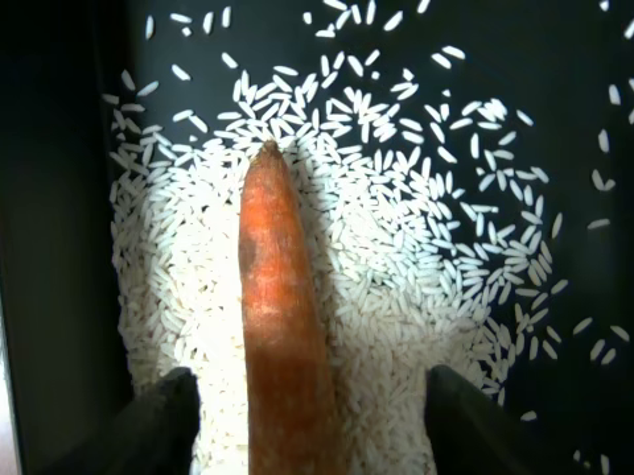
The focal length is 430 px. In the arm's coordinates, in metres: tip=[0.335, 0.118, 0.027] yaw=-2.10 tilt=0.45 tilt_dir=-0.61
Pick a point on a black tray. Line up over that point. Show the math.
Black tray: at (54, 198)
Spot straight below the gripper: (301, 376)
Gap right in the image ≈ -0.064 m
Gap up in the image ≈ 0.044 m
Image right, in the arm's axes = (cos(yaw), sin(yaw)) = (cos(-2.10), sin(-2.10)) = (-0.505, -0.863)
Image up, in the arm's axes = (-sin(yaw), cos(yaw)) = (0.863, -0.505)
Move = gap right × image right + gap up × image up = -0.064 × (-0.505, -0.863) + 0.044 × (0.863, -0.505) = (0.070, 0.033) m
Goal = tip + move = (0.335, 0.118) + (0.070, 0.033) = (0.405, 0.151) m
Distance to move = √(0.070² + 0.033²) = 0.077 m
Lined up before the move (within 0.02 m)? 0.077 ≥ 0.02, so no
